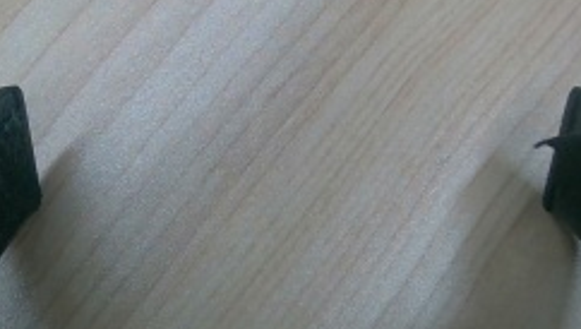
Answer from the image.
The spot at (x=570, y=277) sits 9.6 centimetres from the camera.
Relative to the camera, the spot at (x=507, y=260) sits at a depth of 9.6 centimetres.
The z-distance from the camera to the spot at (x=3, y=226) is 7.3 centimetres.
